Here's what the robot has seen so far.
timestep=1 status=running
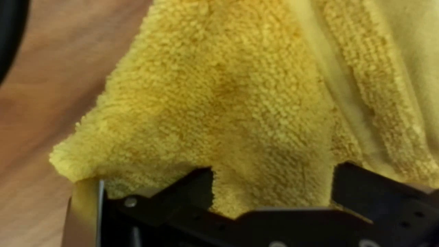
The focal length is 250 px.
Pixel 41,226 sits 140 mm from the camera.
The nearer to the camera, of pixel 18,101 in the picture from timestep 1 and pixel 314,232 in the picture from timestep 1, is pixel 314,232 in the picture from timestep 1.
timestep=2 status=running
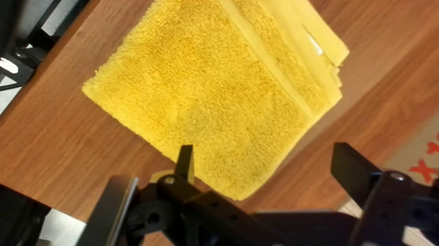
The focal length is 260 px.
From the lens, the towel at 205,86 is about 232 mm away.
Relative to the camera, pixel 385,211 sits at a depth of 87 mm.
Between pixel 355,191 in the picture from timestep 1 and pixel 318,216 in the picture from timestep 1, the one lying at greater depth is pixel 355,191 in the picture from timestep 1.
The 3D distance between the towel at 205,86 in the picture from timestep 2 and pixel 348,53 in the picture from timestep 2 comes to 144 mm.
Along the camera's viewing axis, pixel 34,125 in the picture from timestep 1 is 125 mm out.
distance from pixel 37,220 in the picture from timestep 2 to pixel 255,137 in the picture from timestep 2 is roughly 959 mm
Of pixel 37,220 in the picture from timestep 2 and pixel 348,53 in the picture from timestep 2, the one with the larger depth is pixel 37,220 in the picture from timestep 2.
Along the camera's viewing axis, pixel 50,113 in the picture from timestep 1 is 125 mm out.
